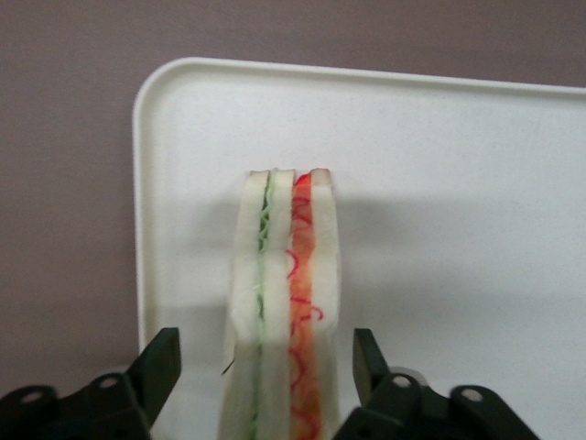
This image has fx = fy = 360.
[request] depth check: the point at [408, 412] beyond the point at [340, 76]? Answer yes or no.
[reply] no
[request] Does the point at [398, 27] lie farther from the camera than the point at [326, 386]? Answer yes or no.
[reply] yes
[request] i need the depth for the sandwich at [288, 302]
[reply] 15.4 cm
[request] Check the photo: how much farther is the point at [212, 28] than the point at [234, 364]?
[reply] 5.0 cm
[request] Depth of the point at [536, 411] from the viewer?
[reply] 25.0 cm
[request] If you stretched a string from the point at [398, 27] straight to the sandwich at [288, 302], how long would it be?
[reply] 16.3 cm
